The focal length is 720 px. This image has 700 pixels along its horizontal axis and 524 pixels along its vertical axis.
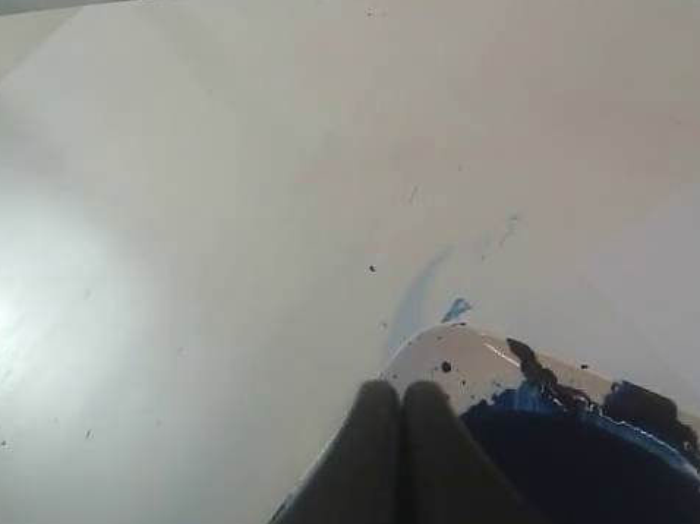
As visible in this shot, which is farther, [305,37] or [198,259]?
[305,37]

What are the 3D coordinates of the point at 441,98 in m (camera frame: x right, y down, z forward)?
(0.073, -0.131, 0.574)

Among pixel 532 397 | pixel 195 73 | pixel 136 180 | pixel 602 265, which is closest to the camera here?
pixel 532 397

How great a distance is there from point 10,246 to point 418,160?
17.75 inches

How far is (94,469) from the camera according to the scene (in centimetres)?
47.6

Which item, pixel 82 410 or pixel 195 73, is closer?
pixel 82 410

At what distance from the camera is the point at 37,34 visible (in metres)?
1.278

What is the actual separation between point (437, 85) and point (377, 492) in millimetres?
538

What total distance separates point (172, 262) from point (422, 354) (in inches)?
11.15

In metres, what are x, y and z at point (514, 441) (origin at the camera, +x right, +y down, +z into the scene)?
(0.078, 0.085, 0.342)

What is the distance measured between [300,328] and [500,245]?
13.9 centimetres

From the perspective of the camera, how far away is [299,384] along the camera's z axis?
441mm

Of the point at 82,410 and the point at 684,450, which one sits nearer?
the point at 684,450

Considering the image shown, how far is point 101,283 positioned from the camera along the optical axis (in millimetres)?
624

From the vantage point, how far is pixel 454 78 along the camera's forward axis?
587 mm

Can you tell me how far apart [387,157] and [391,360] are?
0.208 meters

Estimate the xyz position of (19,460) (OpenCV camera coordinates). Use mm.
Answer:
(-226, 136, 516)

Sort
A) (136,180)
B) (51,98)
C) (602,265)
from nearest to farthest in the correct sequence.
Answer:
(602,265) → (136,180) → (51,98)

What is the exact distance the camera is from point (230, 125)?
71.3 cm

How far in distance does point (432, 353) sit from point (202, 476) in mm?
157

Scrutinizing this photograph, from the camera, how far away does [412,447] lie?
0.096 m

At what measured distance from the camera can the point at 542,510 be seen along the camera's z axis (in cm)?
31.6

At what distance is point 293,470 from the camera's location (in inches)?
15.78
